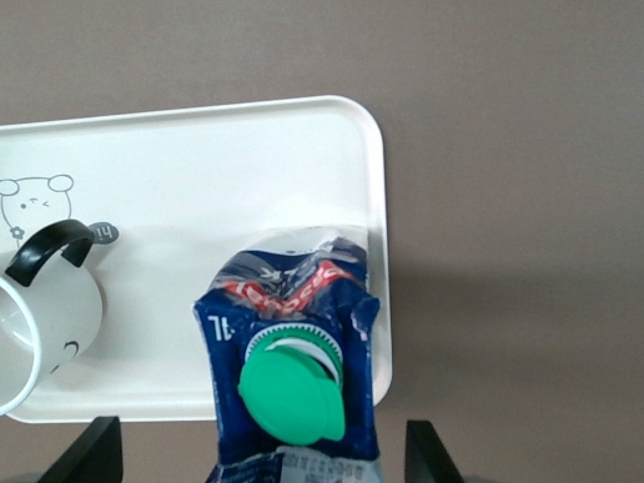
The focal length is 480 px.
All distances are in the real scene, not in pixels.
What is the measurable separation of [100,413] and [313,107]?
0.28 metres

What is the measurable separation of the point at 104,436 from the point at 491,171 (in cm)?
27.7

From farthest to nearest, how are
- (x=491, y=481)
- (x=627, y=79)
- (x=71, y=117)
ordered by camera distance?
(x=491, y=481), (x=71, y=117), (x=627, y=79)

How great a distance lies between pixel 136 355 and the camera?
35.5cm

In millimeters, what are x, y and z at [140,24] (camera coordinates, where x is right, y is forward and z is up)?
(-122, 322, 146)

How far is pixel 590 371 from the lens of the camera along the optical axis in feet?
1.11

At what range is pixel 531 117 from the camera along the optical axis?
31.8 cm

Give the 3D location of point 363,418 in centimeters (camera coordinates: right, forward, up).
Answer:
(1.6, 19.0, -7.0)

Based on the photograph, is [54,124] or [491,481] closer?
[54,124]

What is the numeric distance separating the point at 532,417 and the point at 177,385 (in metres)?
0.26

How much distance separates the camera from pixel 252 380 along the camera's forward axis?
0.612ft

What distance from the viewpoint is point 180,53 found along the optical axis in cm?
32.3

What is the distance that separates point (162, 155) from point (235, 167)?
0.05 m

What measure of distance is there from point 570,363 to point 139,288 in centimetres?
31.1

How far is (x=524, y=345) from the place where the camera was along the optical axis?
33.9 cm

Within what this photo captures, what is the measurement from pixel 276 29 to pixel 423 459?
28.1 cm

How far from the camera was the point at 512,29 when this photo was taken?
0.31 meters

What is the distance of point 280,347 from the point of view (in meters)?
0.18

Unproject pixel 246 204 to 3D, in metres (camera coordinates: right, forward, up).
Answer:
(-0.052, 0.333, 0.026)

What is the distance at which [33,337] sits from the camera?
267mm

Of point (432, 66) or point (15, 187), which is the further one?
point (15, 187)

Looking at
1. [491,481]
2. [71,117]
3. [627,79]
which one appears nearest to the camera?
[627,79]

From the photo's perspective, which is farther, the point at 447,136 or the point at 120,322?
the point at 120,322
